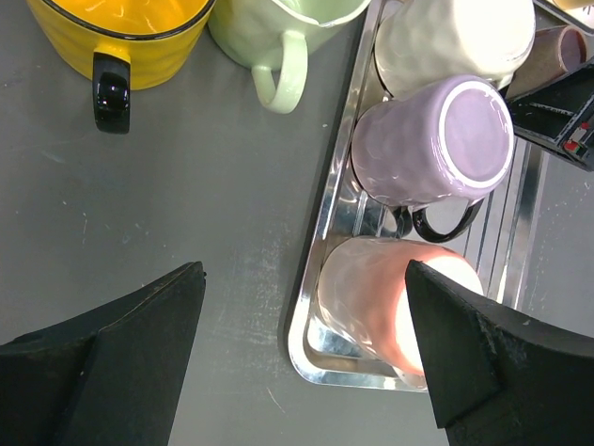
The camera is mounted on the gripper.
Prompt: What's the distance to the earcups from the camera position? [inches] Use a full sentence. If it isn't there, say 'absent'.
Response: absent

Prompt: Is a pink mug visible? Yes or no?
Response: Yes

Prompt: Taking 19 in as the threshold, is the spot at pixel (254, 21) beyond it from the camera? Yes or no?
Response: No

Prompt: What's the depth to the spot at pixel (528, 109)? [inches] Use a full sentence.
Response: The camera is separated from the spot at pixel (528, 109) by 11.6 in.

